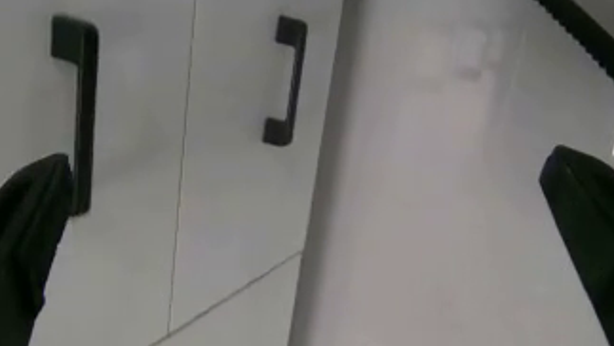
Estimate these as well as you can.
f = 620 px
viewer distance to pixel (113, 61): 31.7 centimeters
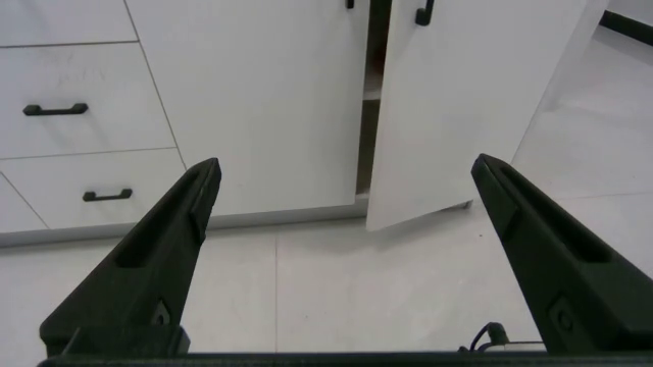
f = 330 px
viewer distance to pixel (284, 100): 63.6 centimeters
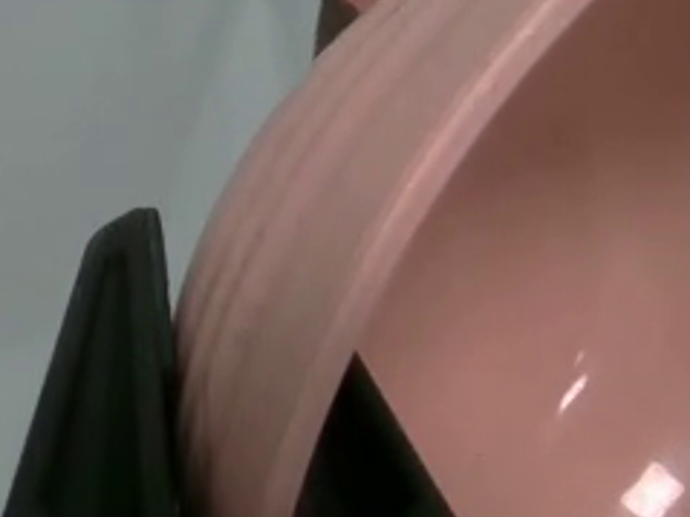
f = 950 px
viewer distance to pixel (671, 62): 15.0 centimeters
